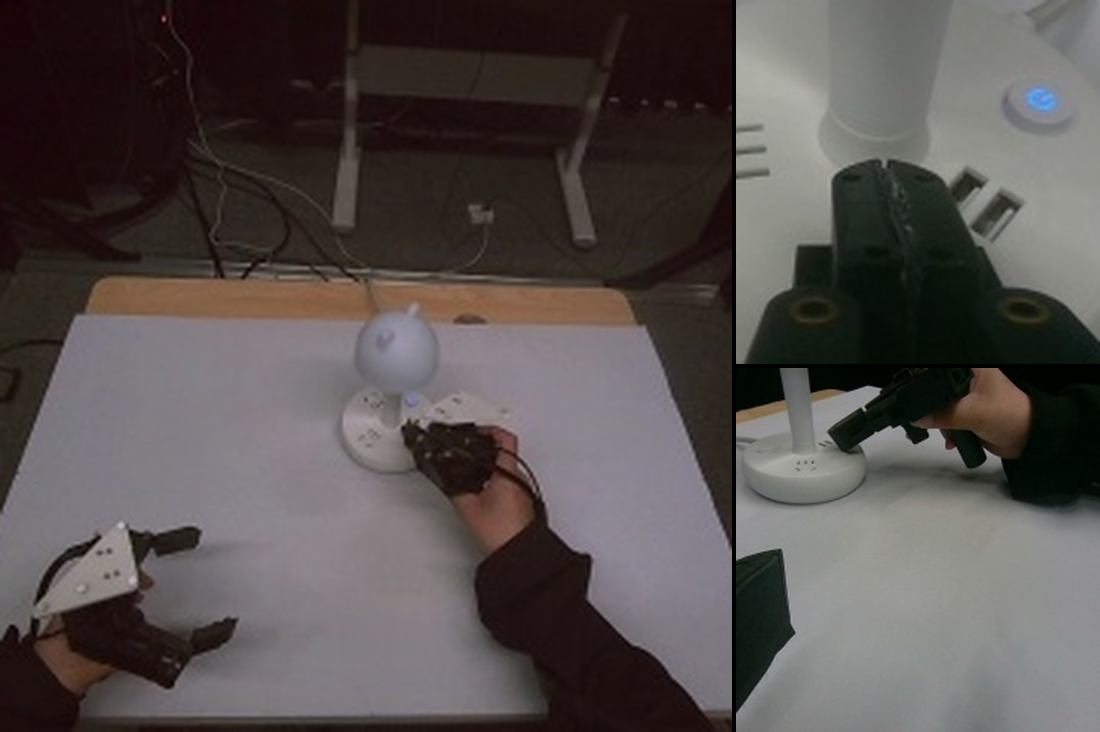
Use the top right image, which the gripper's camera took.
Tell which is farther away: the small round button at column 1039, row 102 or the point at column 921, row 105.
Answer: That would be the small round button at column 1039, row 102.
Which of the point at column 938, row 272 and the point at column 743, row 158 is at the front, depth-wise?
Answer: That's the point at column 938, row 272.
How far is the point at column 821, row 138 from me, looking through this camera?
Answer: It's 5.2 inches away.
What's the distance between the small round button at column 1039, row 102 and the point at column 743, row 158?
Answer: Estimated: 2.7 inches.
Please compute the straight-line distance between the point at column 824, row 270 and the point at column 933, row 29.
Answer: Close to 1.5 inches.
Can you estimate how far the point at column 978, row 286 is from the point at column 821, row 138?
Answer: I'd say 2.5 inches.
